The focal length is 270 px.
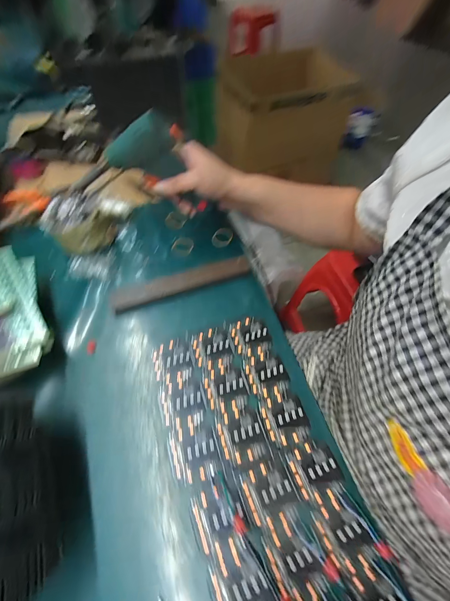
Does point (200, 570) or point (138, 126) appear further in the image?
point (138, 126)

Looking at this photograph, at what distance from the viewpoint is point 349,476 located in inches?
11.28

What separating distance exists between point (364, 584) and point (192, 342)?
286 mm

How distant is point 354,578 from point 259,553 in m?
0.086

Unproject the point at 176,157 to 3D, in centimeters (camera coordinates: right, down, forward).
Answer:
(-6.1, -17.9, 34.0)

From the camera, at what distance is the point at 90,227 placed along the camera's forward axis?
0.406 m

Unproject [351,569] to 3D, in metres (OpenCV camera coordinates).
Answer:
(0.116, 0.246, 0.248)

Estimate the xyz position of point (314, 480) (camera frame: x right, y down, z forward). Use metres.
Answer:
(0.094, 0.188, 0.283)

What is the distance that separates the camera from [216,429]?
0.309 metres

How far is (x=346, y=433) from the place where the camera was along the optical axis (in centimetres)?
29.4

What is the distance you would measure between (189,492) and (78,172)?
0.565 meters

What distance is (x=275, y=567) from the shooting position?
0.824 ft

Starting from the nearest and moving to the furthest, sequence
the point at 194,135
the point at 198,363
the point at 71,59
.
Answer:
1. the point at 198,363
2. the point at 71,59
3. the point at 194,135

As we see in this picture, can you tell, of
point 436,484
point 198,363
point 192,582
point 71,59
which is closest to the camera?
point 436,484

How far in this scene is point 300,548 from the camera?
0.840ft

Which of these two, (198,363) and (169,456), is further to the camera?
(198,363)

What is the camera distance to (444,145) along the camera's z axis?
0.768 ft

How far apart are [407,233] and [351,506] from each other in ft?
0.878

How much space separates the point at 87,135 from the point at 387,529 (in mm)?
776

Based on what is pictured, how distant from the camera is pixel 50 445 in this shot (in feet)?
0.991

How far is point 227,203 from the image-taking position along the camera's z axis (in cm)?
39.8

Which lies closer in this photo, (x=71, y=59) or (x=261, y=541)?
(x=261, y=541)

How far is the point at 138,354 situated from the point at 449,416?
1.037 feet
